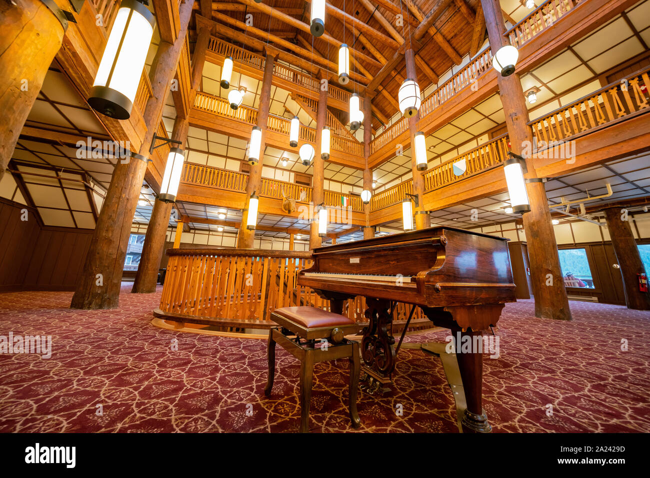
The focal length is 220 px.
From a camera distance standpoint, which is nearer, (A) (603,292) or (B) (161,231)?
(B) (161,231)

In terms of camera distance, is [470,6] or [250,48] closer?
[470,6]

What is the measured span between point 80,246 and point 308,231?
820 cm

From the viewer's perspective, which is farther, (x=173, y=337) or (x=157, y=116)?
(x=157, y=116)

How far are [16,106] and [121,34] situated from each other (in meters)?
0.86

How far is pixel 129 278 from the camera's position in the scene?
12.3 meters

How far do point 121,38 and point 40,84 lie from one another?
0.70 m

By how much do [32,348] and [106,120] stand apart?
9.84 feet

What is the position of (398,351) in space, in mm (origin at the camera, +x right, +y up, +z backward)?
(875, -1341, -2613)

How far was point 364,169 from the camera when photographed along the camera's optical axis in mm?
10102

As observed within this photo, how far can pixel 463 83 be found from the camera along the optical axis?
695 centimetres

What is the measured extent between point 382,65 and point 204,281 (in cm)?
1129

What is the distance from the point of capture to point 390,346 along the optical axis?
1.80 meters

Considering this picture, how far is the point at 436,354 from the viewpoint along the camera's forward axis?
2.49 metres

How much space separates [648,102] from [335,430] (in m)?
8.07

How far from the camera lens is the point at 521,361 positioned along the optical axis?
92.7 inches

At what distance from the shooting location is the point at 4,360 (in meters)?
1.79

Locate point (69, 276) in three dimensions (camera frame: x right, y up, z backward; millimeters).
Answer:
(-7399, -1085, -6371)

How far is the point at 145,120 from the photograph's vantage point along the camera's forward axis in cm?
425

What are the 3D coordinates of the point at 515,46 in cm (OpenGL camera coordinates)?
(507, 512, -585)

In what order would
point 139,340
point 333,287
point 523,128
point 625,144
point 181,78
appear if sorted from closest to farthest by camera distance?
point 333,287 < point 139,340 < point 625,144 < point 523,128 < point 181,78

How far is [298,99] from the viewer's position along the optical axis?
31.5 ft

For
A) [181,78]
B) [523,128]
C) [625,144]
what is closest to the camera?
[625,144]
